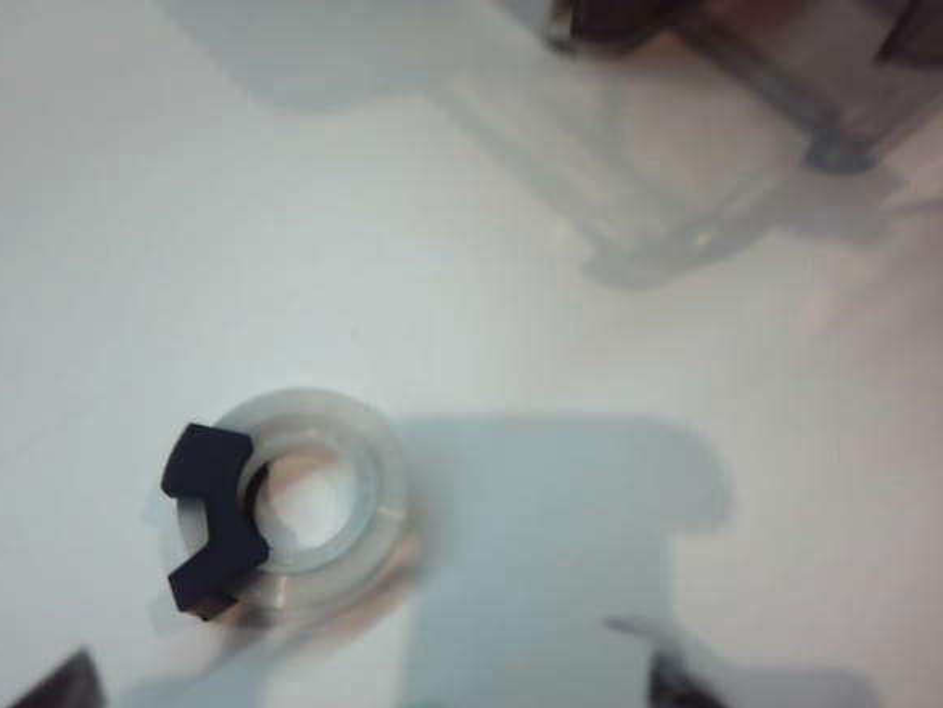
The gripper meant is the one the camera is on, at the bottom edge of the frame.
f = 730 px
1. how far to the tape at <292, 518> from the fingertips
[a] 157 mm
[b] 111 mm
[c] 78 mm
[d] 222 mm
[c]
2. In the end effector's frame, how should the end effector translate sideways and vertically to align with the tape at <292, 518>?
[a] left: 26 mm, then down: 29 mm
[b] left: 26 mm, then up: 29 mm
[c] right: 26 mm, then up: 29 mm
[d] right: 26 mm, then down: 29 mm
[a]
